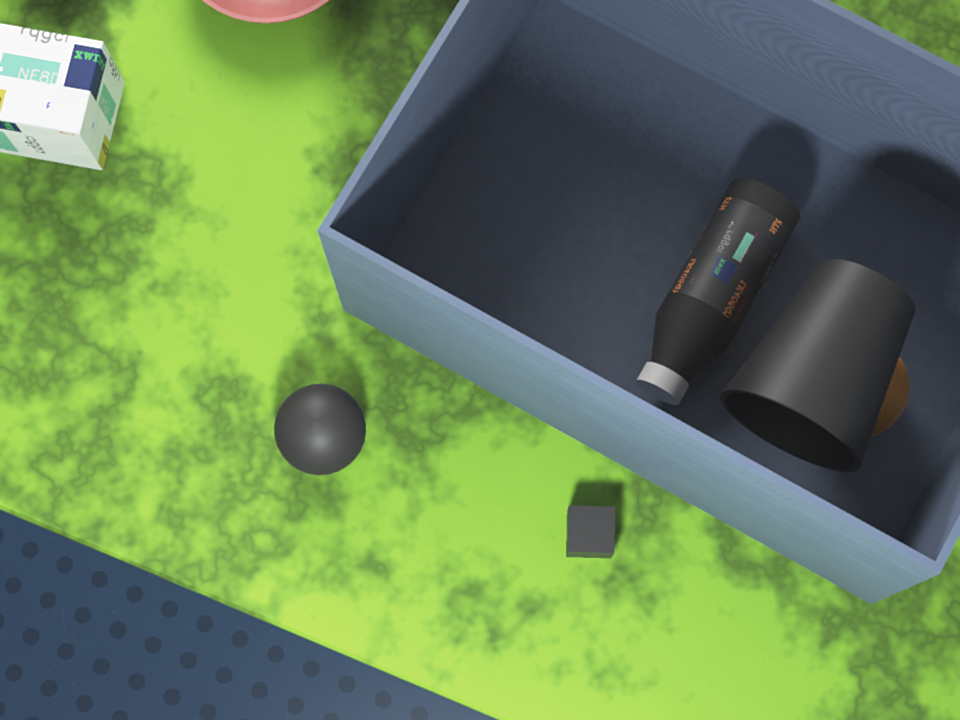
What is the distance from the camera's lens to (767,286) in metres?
1.11

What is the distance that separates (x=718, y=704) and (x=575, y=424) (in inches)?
7.57

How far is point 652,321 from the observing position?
1.11 metres

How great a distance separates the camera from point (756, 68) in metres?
1.10

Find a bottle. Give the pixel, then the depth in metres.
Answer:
[717, 285], 1.064 metres

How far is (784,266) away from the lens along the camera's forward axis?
1.12 m

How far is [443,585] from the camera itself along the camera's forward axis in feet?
3.53

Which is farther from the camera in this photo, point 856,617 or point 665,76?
point 665,76

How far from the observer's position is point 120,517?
1.09m

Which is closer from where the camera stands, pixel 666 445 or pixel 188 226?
pixel 666 445

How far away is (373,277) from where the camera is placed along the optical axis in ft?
3.23

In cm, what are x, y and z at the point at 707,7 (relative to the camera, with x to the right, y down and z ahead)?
(13.9, -21.5, 105.6)

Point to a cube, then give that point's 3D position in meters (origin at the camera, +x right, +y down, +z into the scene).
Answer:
(590, 532), at (0.067, 0.105, 1.054)

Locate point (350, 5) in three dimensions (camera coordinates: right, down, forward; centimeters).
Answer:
(-8.7, -23.9, 116.6)

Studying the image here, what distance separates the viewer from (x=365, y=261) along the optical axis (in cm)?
95.8

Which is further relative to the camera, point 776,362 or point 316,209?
point 316,209

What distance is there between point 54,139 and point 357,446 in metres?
0.28

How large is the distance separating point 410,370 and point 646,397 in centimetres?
15.1

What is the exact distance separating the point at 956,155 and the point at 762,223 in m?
0.12
